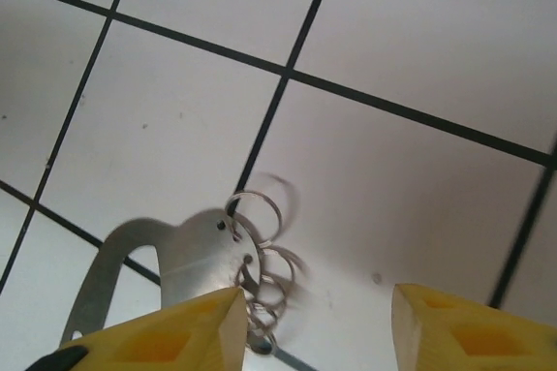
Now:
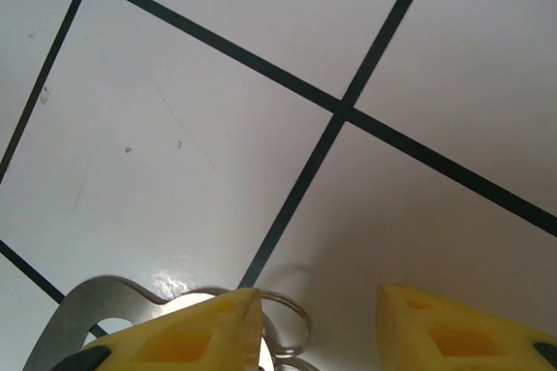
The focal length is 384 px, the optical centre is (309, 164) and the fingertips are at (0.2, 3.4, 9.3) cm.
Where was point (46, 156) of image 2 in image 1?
[85, 143]
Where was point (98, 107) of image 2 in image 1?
[121, 101]
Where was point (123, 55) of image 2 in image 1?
[138, 64]
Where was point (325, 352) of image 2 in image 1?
[296, 238]
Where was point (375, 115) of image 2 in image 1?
[308, 72]
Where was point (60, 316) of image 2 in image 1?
[100, 257]
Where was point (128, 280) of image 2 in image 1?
[149, 218]
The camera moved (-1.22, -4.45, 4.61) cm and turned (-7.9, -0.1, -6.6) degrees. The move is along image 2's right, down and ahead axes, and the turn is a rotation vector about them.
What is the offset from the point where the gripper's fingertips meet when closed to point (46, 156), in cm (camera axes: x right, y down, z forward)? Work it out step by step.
In image 1: (85, 143)
Lens distortion: small
Without the rotation = (85, 143) rotated by (7.9, 0.1, 6.6) degrees = (88, 63)
Disparity in y = 63 - 156 = -93 px
Pixels from centre = 63 - 164 = -101 px
Depth = (focal length * move down - pixels from centre * move ahead) / disparity = (384 * (-4.45) - (-101) * 4.61) / (-93) = (-1708.8 - (-465.61)) / (-93) = -1243.19 / (-93) = 13.4 cm
Right of the camera ≈ -9.4 cm
Down from the camera ≈ -0.3 cm
From the fingertips = (right, down, depth) - fingertips = (-9.4, -0.3, 13.4) - (0.2, 3.4, 9.3) = (-9.6, -3.7, 4.1) cm
Would closing now pinch that exact spot? no
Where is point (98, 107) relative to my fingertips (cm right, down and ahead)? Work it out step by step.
In image 1: (121, 101)
Lens distortion: small
Without the rotation = (121, 101) rotated by (7.9, 0.1, 6.6) degrees = (127, 23)
Disparity in y = 23 - 107 = -84 px
Pixels from centre = 23 - 164 = -141 px
Depth = (focal length * move down - pixels from centre * move ahead) / disparity = (384 * (-4.45) - (-141) * 4.61) / (-84) = (-1708.8 - (-650.01)) / (-84) = -1058.79 / (-84) = 12.6 cm
Right of the camera = (x - centre x) * depth / focal length = (98 - 309) * 12.6 / 384 = -6.9 cm
Down from the camera = (y - centre y) * depth / focal length = (107 - 164) * 12.6 / 384 = -1.9 cm
From the fingertips = (right, down, depth) - fingertips = (-6.9, -1.9, 12.6) - (0.2, 3.4, 9.3) = (-7.1, -5.3, 3.3) cm
Would closing now pinch that exact spot? no
